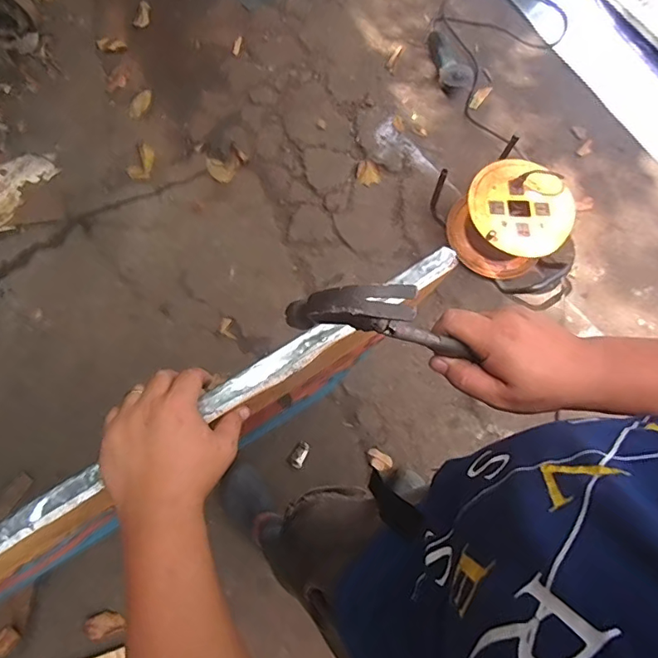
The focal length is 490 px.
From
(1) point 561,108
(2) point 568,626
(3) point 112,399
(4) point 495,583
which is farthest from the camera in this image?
(1) point 561,108

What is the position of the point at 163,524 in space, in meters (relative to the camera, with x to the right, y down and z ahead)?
(-0.121, 0.143, 0.347)

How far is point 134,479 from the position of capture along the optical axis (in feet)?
1.200

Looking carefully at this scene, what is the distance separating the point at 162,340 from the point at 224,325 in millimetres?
192

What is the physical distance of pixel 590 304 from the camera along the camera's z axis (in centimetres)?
152.8

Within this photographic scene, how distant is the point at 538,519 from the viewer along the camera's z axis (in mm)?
255

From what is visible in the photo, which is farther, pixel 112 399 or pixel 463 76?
pixel 463 76

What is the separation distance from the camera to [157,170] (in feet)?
5.321

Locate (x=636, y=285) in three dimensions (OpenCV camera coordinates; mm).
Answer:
(915, -132, 1566)

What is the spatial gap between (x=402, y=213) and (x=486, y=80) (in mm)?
644

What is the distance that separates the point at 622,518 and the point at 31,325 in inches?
60.33

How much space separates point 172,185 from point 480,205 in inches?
38.44

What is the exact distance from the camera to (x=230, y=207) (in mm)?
1570

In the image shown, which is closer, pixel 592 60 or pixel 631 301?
pixel 631 301

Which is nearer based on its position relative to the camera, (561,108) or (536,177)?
(536,177)

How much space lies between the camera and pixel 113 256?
1.486 metres

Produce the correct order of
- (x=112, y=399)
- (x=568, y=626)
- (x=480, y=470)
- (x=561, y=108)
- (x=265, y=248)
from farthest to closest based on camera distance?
(x=561, y=108) > (x=265, y=248) > (x=112, y=399) > (x=480, y=470) > (x=568, y=626)

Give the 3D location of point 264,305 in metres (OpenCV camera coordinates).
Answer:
(-0.198, -0.070, 1.457)

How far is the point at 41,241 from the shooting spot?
147.5 centimetres

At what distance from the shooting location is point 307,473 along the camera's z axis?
129.7 centimetres

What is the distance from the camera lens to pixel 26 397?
1.307 metres

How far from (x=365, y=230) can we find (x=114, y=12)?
1.343m

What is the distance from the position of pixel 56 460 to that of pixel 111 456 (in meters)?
1.115
